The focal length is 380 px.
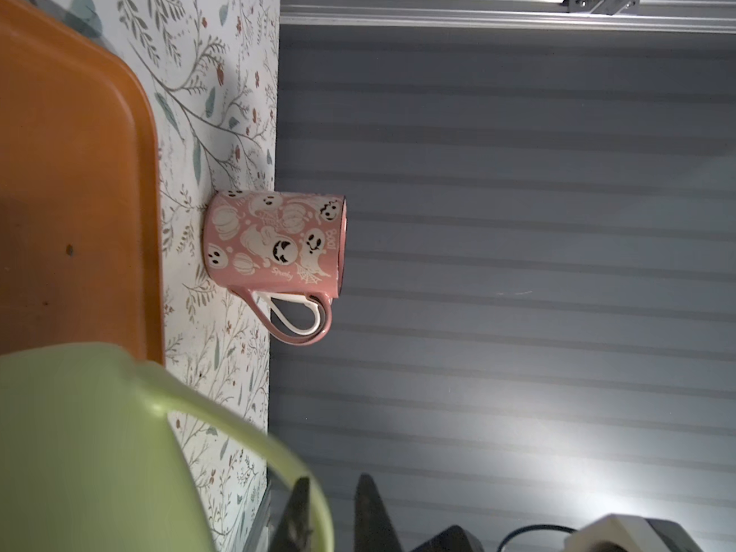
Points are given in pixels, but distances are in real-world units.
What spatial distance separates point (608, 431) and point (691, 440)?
0.13m

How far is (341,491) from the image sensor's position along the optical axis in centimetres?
64.4

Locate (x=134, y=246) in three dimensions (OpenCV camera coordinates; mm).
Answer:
(-133, -16, 203)

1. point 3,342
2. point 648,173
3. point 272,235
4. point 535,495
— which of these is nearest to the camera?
point 3,342

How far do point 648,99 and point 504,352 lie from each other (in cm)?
39.9

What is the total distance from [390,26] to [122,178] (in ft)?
1.67

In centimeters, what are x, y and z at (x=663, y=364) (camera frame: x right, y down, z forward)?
(45.3, 12.9, 62.7)

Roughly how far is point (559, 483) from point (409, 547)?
0.27m

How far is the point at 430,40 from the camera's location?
0.57 meters

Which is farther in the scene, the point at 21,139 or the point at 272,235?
the point at 272,235

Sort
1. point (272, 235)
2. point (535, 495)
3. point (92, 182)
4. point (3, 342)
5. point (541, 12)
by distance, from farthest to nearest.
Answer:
1. point (535, 495)
2. point (541, 12)
3. point (272, 235)
4. point (92, 182)
5. point (3, 342)

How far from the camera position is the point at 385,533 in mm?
74

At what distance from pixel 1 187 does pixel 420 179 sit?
0.53 m

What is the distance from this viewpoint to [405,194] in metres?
0.59

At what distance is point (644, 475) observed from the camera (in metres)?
0.65

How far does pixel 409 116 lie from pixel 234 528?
1.895ft

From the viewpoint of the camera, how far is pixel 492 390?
0.63 meters

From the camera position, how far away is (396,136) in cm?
58.5

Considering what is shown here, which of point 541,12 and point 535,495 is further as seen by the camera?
point 535,495

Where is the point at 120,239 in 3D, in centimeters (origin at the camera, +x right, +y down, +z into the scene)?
(-13.3, -1.8, 19.0)

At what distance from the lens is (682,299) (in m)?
0.62

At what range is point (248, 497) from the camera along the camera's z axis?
0.50 meters
